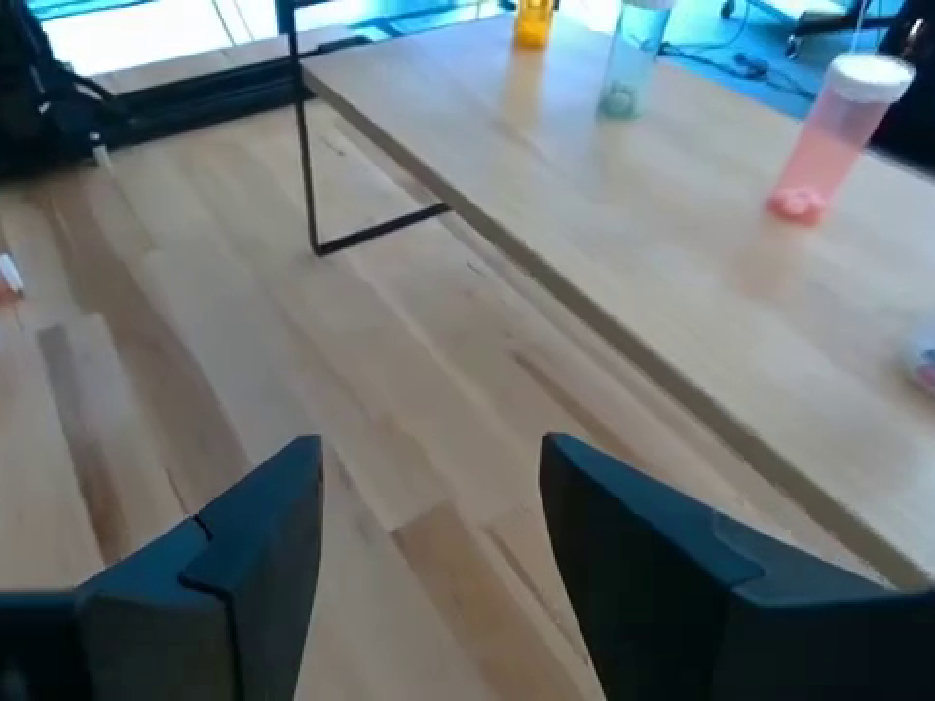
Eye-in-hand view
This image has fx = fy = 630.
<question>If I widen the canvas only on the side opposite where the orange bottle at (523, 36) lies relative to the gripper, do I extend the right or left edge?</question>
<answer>left</answer>
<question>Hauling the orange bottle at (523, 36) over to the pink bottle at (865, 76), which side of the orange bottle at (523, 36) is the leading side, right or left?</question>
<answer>right</answer>
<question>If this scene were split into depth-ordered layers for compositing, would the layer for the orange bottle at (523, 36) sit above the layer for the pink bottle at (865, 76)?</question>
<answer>no</answer>
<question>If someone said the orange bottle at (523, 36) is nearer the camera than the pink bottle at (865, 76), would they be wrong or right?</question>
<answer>wrong</answer>
